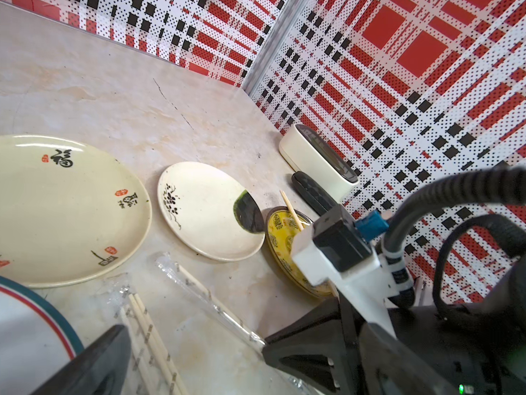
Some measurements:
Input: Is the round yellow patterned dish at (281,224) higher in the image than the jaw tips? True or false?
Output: True.
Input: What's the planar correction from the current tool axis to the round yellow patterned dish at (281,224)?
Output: It's 6.2 cm to the right and 12.0 cm down in the gripper's frame.
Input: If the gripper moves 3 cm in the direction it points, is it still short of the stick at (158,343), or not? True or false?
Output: True.
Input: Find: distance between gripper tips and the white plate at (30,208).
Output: Around 20.8 cm, I'd say.
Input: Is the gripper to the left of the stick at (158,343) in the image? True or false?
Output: False.
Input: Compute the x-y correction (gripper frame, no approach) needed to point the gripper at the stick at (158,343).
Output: The in-plane displacement from the gripper axis to the stick at (158,343) amounts to 6.6 cm to the left and 8.8 cm down.
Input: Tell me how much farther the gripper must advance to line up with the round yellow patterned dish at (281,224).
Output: It's 26.9 cm.
